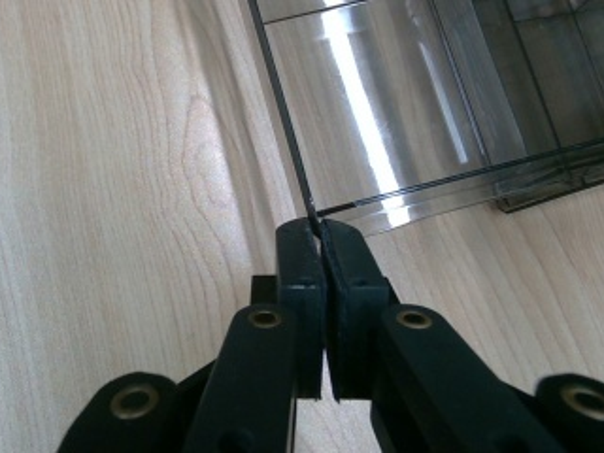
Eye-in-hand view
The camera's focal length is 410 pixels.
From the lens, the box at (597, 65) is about 197 millimeters away.
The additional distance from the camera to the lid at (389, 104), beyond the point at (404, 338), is 106 millimeters.
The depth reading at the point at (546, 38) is 194 millimeters.
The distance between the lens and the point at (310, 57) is 169 millimeters.
